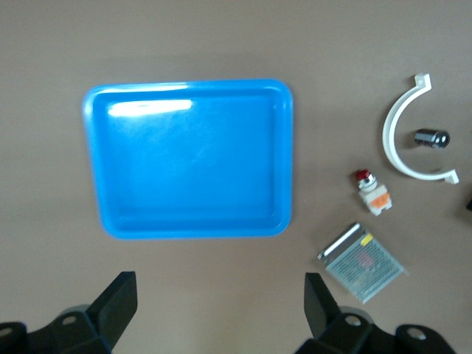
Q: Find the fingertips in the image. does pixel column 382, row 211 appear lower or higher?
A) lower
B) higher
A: B)
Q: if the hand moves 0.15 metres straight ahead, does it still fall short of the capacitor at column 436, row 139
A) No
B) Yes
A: B)
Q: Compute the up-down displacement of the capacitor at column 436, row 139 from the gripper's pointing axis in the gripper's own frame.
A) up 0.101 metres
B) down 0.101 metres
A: A)
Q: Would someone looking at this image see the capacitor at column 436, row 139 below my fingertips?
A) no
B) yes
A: A)
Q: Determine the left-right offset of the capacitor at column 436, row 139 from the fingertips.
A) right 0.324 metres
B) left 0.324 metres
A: A)
